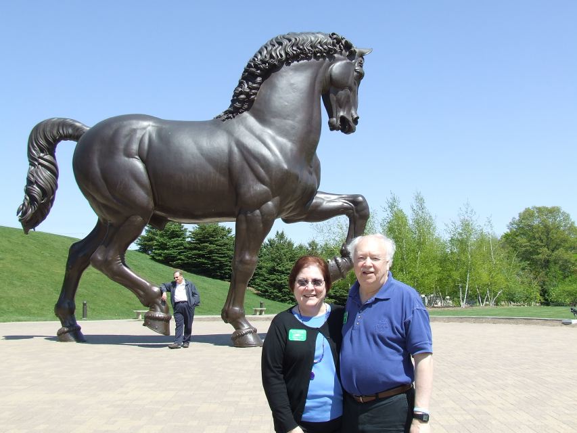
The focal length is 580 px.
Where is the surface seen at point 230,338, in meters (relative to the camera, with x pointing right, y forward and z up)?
(-1.06, 10.45, -2.22)

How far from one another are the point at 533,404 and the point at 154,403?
133 inches

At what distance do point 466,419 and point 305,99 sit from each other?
5509mm

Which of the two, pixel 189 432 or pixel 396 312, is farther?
pixel 189 432

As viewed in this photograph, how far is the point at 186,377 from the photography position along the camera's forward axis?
6340 millimetres

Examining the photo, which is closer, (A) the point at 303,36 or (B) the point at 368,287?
(B) the point at 368,287

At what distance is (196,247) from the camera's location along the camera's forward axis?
46.0m

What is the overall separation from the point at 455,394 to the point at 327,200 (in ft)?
14.6

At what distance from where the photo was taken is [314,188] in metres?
9.00

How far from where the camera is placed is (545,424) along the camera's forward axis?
14.8 ft

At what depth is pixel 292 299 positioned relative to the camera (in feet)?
145

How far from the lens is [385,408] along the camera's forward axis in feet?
8.76

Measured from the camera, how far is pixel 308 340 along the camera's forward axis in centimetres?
276

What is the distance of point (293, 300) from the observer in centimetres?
4216

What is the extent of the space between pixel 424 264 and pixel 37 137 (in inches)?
1385

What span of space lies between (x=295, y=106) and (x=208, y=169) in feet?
5.38

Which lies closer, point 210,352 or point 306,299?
point 306,299

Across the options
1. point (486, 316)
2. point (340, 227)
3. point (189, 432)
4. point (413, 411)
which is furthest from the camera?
point (340, 227)

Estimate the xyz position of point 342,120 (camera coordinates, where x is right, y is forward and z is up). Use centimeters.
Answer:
(87, 920, 153)

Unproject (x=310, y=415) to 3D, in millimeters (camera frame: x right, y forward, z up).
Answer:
(105, 2715, -937)

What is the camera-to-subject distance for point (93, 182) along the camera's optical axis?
27.8ft

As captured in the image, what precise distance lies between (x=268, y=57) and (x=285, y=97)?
662 mm

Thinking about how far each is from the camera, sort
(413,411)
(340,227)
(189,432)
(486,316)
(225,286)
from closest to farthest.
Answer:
1. (413,411)
2. (189,432)
3. (486,316)
4. (225,286)
5. (340,227)
